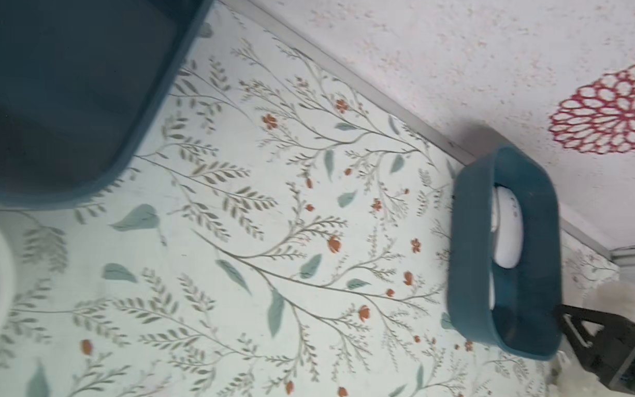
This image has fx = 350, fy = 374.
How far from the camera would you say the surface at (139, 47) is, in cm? roughly 30.2 centimeters
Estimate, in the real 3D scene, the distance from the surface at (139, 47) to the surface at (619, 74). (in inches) roughly 19.0 inches
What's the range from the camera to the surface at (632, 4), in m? roughly 0.311 meters
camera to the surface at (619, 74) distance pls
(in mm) roughly 372 millimeters
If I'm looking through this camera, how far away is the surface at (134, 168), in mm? roughly 274 millimeters
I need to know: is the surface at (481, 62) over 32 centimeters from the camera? yes
